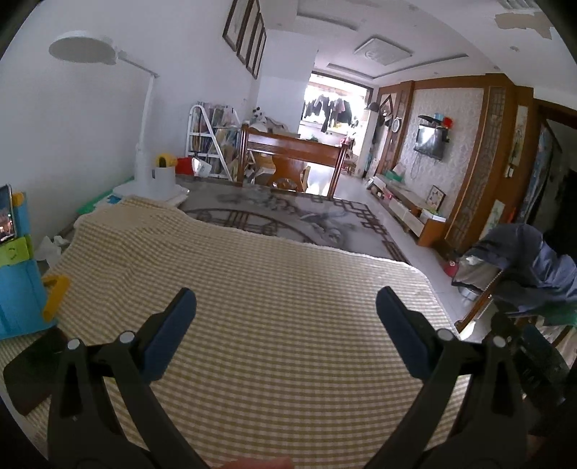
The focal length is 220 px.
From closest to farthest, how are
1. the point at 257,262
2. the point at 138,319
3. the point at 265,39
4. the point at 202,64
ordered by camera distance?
the point at 138,319 < the point at 257,262 < the point at 202,64 < the point at 265,39

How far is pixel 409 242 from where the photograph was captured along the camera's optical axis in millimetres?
2405

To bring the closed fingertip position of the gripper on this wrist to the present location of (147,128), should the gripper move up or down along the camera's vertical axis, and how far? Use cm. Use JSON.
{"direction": "up", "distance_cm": 31.5}

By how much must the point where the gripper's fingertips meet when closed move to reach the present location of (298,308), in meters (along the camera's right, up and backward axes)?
(0.018, -0.093, -0.196)

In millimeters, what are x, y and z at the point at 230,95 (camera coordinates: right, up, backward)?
(-524, 1215, -1766)

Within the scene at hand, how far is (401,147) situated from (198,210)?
4.111 metres

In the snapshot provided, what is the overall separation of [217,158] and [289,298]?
100.2cm

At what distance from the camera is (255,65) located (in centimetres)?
234.4

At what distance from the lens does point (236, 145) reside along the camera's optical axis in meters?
1.599

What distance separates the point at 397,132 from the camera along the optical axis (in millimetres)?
3582

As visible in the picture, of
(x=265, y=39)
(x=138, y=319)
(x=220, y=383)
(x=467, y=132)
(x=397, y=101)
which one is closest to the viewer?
(x=220, y=383)

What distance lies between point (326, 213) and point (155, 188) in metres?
0.507

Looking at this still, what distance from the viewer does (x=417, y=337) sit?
0.066m

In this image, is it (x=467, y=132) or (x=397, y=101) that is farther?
(x=397, y=101)

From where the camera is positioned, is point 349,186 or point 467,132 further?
point 349,186

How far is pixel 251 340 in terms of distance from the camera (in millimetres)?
262

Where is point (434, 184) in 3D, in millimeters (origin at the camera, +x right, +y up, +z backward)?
(2100, 596, -2628)

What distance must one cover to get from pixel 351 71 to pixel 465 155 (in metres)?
3.233

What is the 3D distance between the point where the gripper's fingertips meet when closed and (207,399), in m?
0.180

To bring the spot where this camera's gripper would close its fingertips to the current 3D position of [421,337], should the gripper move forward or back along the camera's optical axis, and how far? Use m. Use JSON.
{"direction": "back", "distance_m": 0.065}

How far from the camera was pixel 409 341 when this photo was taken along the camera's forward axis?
0.235 feet

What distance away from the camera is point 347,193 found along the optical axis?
11.766 ft

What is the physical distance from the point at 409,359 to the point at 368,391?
21.6cm

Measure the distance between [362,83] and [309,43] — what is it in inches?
90.46

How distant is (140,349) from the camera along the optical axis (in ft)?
0.188

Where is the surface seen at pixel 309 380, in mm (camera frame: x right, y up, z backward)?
(27, -186, -221)

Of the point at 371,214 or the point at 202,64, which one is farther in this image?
the point at 202,64
